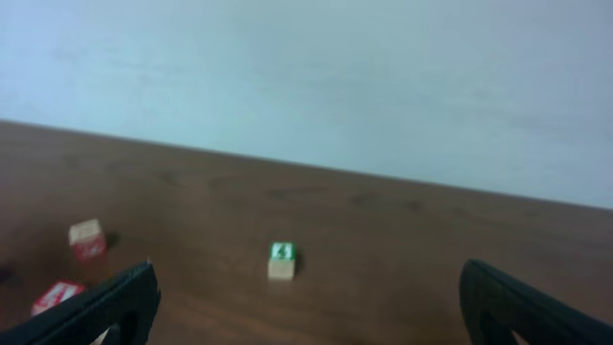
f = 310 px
the block at pixel (x=282, y=263) sideways correction (m; positive means right) = -0.027
jaw tips to the block at pixel (x=282, y=263) forward along the approach axis (m) = 0.216
